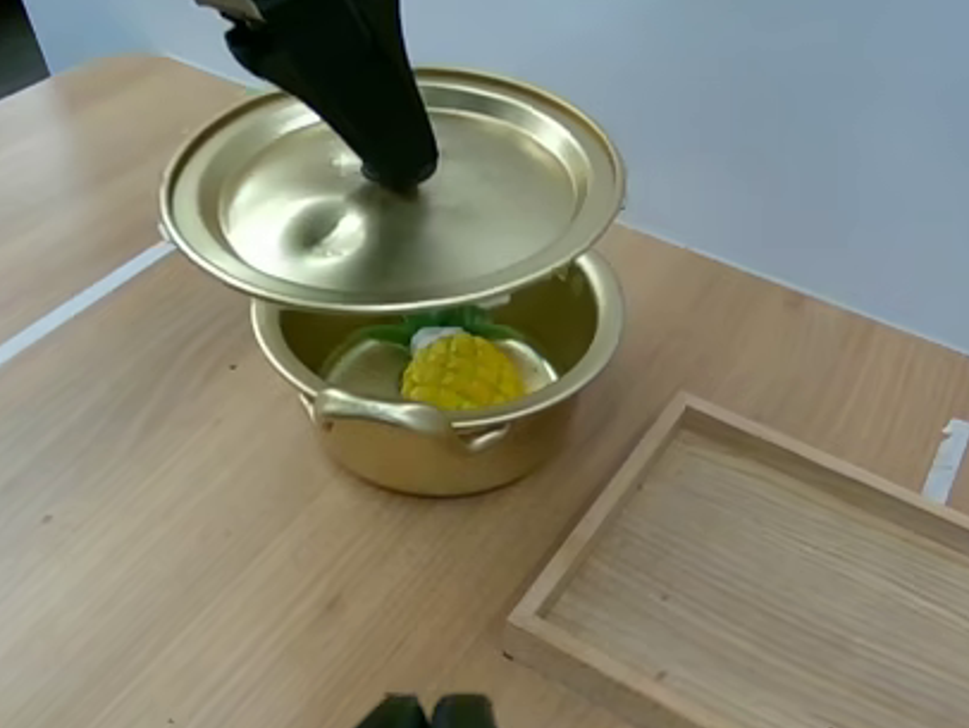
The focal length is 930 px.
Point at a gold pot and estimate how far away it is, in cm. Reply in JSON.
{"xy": [562, 321], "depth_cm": 46.0}
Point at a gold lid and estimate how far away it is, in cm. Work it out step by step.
Location: (270, 204)
Edges: (167, 232), (617, 157)
Size in the image = √((617 − 167)² + (232 − 157)²) = 456 px
Real size ≈ 17.1 cm
Depth = focal length × real size / size in the image = 930 × 17.1 / 456 = 34.9 cm
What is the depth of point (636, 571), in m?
0.397
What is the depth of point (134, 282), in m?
0.519
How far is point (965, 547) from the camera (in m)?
0.411
